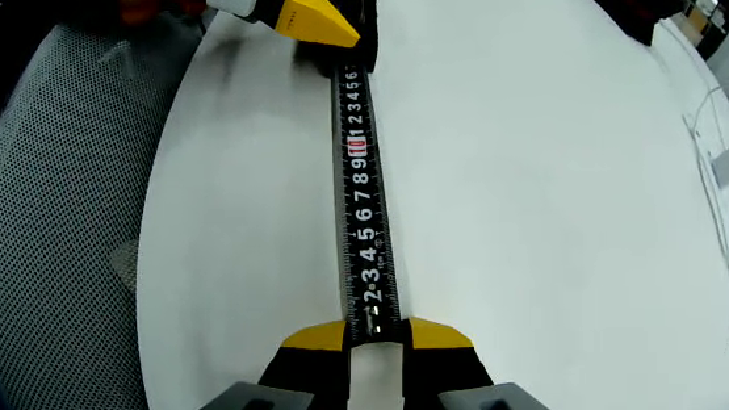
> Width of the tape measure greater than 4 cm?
Nope
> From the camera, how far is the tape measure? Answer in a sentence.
Relative to the camera, the tape measure sits at a depth of 10.7 cm.
